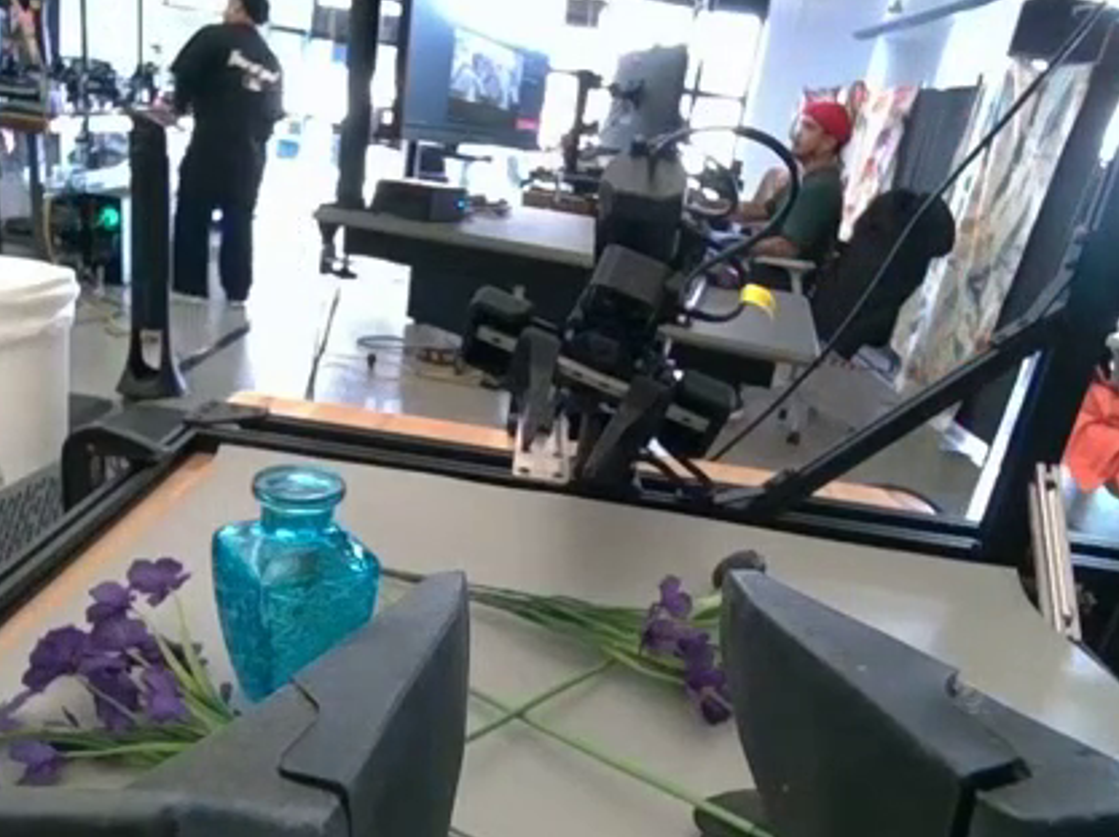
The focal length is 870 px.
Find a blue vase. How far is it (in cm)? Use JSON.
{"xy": [293, 570], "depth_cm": 42.3}
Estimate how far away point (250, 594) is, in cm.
42.4
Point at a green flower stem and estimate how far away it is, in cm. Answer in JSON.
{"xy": [653, 779], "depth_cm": 44.9}
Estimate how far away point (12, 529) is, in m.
1.123
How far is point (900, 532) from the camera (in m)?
0.782
